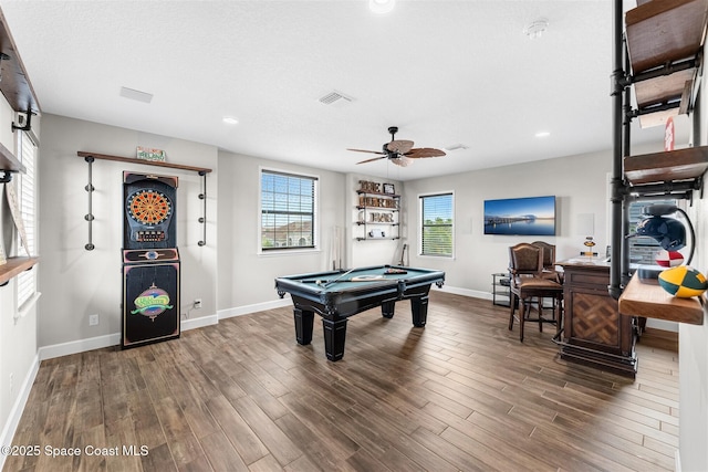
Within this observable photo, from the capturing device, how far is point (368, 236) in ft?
22.6

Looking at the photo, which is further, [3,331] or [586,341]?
[586,341]

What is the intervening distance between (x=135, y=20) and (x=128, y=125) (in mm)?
2275

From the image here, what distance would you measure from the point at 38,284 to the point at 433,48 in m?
4.50

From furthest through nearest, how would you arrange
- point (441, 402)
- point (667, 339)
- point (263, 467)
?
point (667, 339) > point (441, 402) > point (263, 467)

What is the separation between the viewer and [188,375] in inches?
117

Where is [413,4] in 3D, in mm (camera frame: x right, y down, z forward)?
(341, -1334, 1775)

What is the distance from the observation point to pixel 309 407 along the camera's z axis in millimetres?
2436

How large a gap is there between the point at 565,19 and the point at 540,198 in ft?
13.5

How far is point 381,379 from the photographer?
287cm

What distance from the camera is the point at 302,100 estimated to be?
3.02 metres

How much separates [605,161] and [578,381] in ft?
12.1

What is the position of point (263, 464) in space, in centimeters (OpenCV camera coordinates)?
(-54, 138, 185)

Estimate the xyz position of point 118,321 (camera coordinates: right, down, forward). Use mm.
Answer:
(-2899, 1050, 3795)

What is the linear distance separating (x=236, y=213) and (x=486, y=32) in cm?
424

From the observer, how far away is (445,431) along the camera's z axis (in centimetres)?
214

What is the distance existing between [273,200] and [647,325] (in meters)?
6.12

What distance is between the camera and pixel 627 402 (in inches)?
97.2

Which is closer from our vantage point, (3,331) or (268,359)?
(3,331)

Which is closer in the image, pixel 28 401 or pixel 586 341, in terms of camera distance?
pixel 28 401

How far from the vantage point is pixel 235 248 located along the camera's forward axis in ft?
16.6

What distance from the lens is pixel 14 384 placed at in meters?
2.30

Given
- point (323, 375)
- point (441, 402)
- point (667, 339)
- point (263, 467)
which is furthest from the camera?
point (667, 339)
